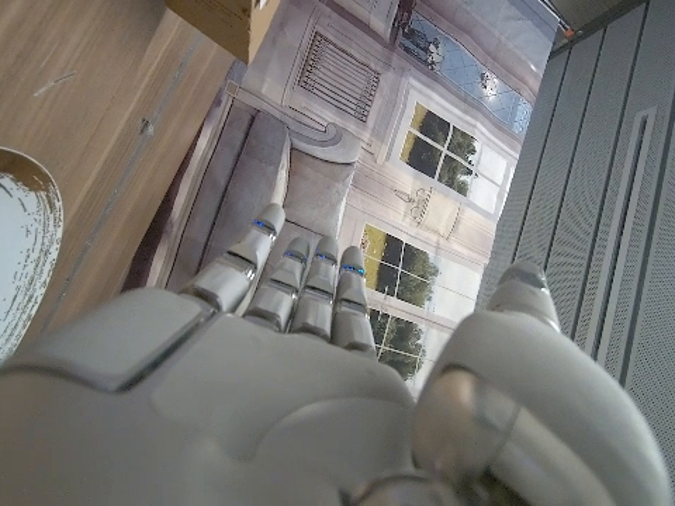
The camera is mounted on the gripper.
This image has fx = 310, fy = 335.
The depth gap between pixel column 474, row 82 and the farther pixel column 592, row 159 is 0.50 meters.
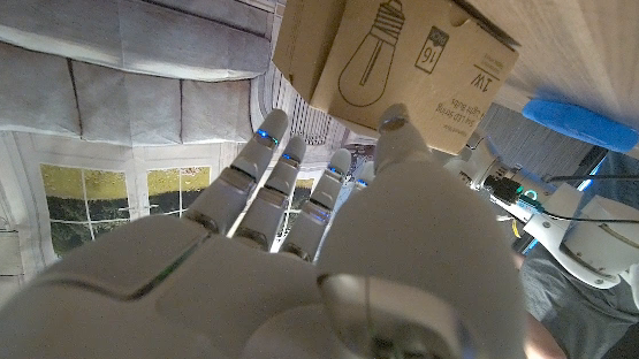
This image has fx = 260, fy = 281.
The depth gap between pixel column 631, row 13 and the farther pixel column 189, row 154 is 0.58 meters.
